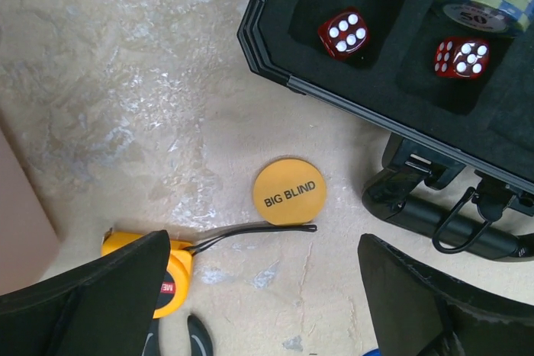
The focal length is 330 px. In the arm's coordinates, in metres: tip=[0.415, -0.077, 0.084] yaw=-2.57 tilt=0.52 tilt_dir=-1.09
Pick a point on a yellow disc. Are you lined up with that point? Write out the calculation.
Yellow disc: at (290, 188)
Spot straight below the gripper: (262, 188)
Error right in the image ≈ 0.018 m
Error up in the image ≈ 0.000 m
Image right, in the arm's axes = (cos(yaw), sin(yaw)) = (cos(-2.57), sin(-2.57)) = (-0.841, -0.541)
Image up, in the arm's axes = (-sin(yaw), cos(yaw)) = (0.541, -0.841)
Move = error right · image right + error up · image up = 0.018 · (-0.841, -0.541) + 0.000 · (0.541, -0.841) = (-0.015, -0.010) m
Target = tip + move = (0.415, -0.077) + (-0.015, -0.010) = (0.400, -0.087) m
Length of the move = √((-0.015)² + (-0.010)²) = 0.018 m
Lined up (within 0.02 m)? 0.018 < 0.02, so yes
